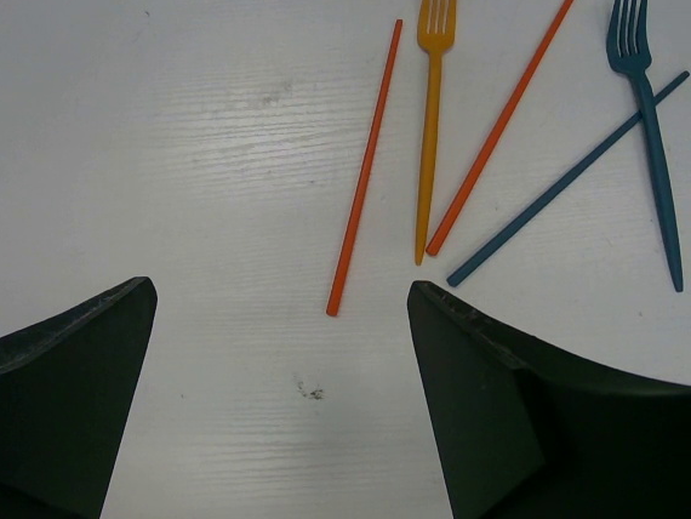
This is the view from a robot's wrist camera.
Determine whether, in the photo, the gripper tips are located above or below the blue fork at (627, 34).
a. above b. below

b

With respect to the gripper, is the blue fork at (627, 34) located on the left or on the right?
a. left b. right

b

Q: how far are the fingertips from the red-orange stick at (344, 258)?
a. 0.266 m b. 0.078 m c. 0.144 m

c

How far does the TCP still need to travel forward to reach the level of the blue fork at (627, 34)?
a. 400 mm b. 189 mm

b

